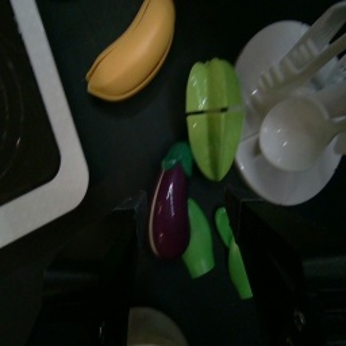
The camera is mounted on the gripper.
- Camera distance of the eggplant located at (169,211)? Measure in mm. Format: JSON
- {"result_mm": 173}
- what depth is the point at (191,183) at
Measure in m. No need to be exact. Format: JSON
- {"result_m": 0.21}
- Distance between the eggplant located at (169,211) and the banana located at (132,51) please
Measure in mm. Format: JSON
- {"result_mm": 100}
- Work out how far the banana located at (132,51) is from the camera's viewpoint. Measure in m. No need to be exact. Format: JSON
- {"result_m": 0.17}
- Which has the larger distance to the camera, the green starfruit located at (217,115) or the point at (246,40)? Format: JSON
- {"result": "point at (246,40)"}
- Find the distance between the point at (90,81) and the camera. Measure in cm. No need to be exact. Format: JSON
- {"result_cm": 17}
